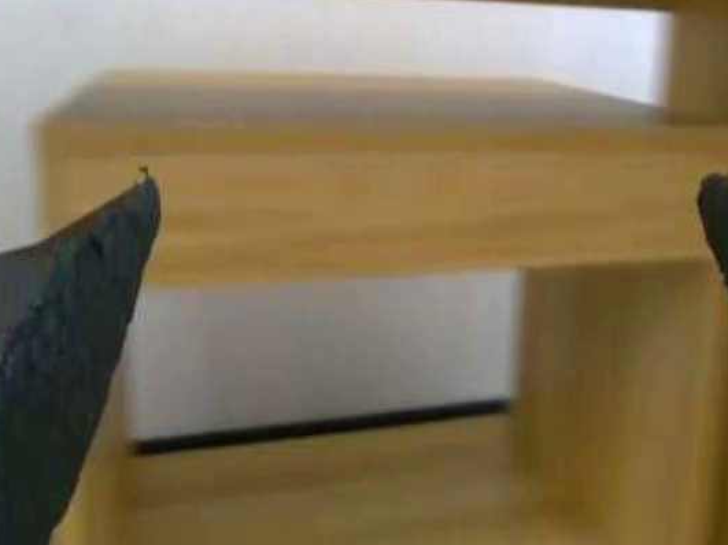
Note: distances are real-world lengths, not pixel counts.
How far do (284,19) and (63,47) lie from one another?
28.1 cm

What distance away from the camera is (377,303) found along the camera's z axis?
0.985m

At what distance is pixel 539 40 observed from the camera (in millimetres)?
940

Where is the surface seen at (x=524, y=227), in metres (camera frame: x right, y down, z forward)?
(0.116, -0.025, 0.475)

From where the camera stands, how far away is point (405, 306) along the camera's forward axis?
3.266 ft

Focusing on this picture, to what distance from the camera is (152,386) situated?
0.950m

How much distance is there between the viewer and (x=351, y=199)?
1.456 ft

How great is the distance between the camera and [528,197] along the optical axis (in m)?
0.472

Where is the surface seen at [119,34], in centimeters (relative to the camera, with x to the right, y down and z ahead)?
(-31.4, -23.1, 84.5)

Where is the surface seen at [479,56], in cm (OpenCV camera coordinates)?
(16.6, -23.3, 93.1)

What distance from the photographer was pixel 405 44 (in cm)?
90.9

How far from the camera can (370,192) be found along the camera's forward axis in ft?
1.467

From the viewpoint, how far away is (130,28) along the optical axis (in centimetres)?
84.4

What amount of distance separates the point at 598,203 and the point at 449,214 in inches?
4.55
